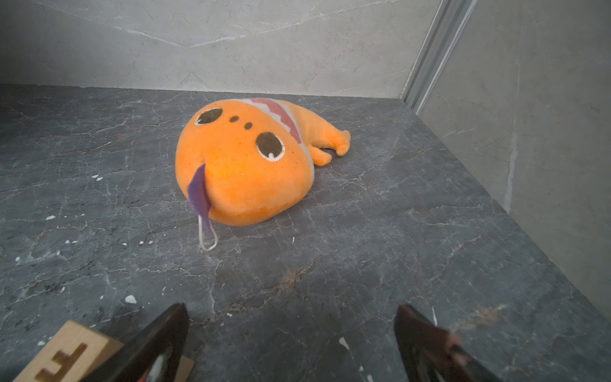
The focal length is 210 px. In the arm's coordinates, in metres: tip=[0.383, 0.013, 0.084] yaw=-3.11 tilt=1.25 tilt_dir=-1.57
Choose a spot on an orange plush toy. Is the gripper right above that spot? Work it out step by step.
Orange plush toy: pixel (244, 165)
Spot straight below the gripper: (287, 351)
Offset right in the picture ≈ -0.036 m
Offset up in the picture ≈ 0.083 m
Picture right, in the arm's axes = (cos(yaw), sin(yaw)) = (cos(-3.11), sin(-3.11)) = (-1.000, -0.032)
Picture up, in the arm's axes = (-sin(yaw), cos(yaw)) = (0.032, -1.000)
Move = offset right × picture right + offset up × picture up = -0.036 × (-1.000, -0.032) + 0.083 × (0.032, -1.000) = (0.039, -0.082) m
Target = tip + move = (0.383, 0.013) + (0.039, -0.082) = (0.422, -0.069) m
Distance to move = √(0.039² + (-0.082)²) = 0.091 m
Lined up (within 0.02 m)? 0.091 ≥ 0.02, so no
